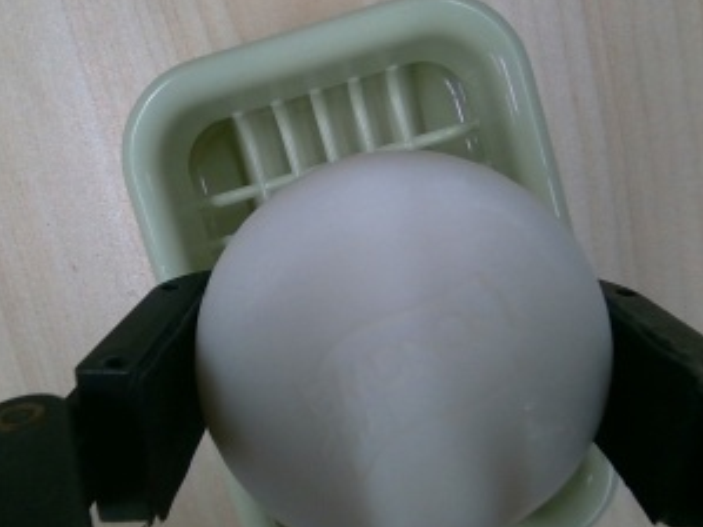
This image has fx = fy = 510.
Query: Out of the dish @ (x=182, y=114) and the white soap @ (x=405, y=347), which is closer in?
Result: white soap
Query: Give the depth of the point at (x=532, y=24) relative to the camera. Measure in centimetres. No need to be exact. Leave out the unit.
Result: 13
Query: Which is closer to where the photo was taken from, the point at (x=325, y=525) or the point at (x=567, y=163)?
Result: point at (x=325, y=525)
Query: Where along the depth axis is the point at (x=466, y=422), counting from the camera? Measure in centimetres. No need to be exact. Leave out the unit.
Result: 6
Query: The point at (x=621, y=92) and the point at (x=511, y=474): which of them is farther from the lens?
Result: point at (x=621, y=92)
